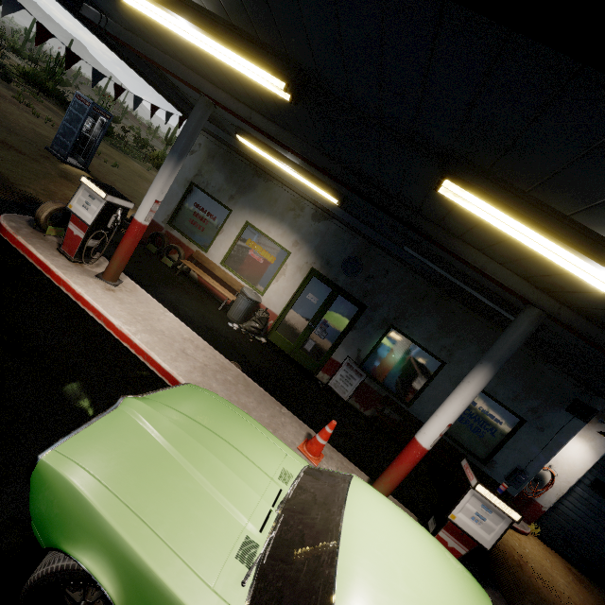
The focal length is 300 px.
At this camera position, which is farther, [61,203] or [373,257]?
[373,257]

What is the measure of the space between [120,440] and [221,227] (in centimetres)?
778

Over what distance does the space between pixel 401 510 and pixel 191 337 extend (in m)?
4.66

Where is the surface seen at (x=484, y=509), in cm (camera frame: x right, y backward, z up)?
(250, -416, -286)

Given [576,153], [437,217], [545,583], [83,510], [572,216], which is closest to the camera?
[576,153]

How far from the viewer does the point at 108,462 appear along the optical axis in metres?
2.22

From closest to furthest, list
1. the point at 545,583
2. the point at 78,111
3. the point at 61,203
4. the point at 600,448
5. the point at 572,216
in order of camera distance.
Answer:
the point at 572,216
the point at 61,203
the point at 545,583
the point at 600,448
the point at 78,111

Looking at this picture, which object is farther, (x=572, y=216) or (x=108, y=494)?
(x=572, y=216)

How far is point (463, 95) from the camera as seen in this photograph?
1818 mm

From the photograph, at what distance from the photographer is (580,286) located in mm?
3191

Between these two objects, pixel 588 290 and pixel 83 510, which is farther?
pixel 588 290

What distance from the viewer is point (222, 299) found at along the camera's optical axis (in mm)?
9469

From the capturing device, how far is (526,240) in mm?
2551

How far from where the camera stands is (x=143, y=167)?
91.9 feet

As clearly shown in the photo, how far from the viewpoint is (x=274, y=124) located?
483cm

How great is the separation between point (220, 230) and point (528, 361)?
9158 millimetres

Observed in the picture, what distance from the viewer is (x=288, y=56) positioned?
106 inches

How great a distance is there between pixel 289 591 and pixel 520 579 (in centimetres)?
711

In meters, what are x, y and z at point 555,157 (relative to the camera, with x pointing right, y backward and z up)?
(1.51, -1.81, 0.87)

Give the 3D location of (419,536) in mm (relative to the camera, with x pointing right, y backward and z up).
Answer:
(1059, -2744, -2122)

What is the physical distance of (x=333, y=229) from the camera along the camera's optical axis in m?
8.55

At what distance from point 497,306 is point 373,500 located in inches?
184

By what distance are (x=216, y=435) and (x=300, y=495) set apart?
38.8 inches
